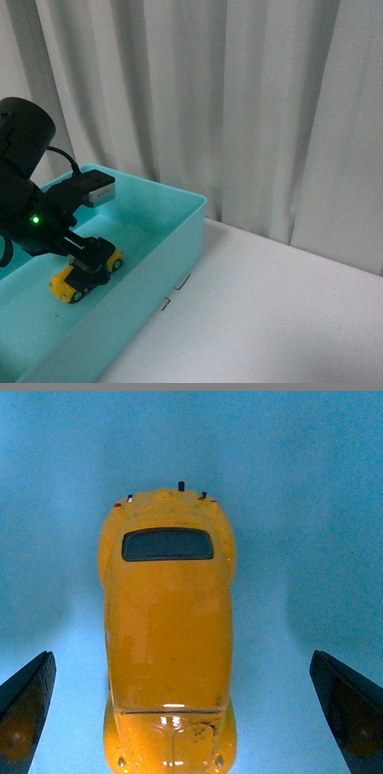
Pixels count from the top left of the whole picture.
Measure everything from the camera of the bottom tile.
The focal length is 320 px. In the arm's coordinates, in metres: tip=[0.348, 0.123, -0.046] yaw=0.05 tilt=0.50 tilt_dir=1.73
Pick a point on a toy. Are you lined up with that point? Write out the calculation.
Toy: pixel (167, 629)
Where the gripper would land: (177, 654)
Offset right in the picture ≈ -0.004 m
Offset up in the picture ≈ 0.011 m
Picture right, in the arm's axes = (cos(yaw), sin(yaw)) = (cos(0.05), sin(0.05)) = (0.999, 0.050)
Picture up, in the arm's axes = (-sin(yaw), cos(yaw)) = (-0.050, 0.999)
Move = offset right × picture right + offset up × picture up = -0.004 × (0.999, 0.050) + 0.011 × (-0.050, 0.999) = (-0.005, 0.011) m
Target = tip + move = (0.348, 0.123) + (-0.005, 0.011) = (0.343, 0.134) m
Length of the move = √((-0.005)² + 0.011²) = 0.012 m
Lined up (within 0.02 m)? 0.012 < 0.02, so yes
